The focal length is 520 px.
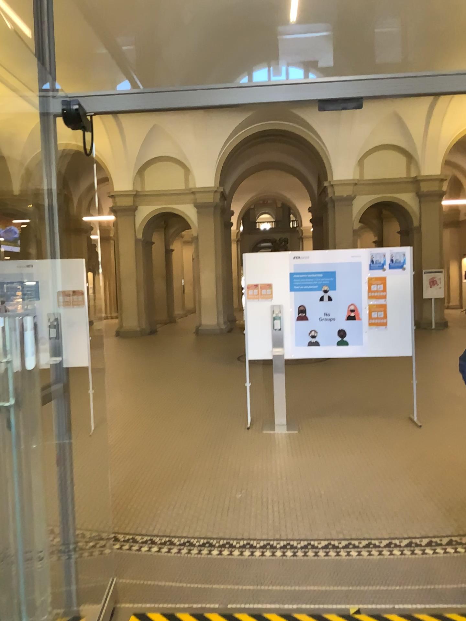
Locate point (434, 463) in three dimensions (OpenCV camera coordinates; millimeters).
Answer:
(1676, 1322, 4277)

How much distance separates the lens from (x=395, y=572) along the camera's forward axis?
106 inches

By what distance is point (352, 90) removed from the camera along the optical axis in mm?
2361

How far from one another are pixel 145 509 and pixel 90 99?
2.68 metres

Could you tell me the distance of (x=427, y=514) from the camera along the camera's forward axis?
3.38m

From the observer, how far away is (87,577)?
9.07ft

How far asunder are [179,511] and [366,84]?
2887mm

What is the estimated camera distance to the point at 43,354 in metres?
1.49

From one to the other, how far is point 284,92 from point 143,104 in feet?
2.12

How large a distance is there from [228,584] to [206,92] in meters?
2.45

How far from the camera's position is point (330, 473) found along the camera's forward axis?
165 inches

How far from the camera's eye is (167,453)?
4793mm

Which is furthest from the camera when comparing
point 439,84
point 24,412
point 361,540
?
point 361,540

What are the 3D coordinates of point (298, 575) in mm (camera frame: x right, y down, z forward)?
(351, 1432, 2727)

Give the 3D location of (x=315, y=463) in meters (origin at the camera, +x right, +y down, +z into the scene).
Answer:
(0.72, 1.37, 4.44)

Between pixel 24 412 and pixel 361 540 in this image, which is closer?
pixel 24 412

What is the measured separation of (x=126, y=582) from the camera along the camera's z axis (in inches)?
108

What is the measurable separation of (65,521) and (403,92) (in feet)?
7.62

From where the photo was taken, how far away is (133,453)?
4.79m

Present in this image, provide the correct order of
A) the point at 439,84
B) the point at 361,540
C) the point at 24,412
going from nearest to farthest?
the point at 24,412
the point at 439,84
the point at 361,540

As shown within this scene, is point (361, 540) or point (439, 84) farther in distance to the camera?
point (361, 540)

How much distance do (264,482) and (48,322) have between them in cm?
298
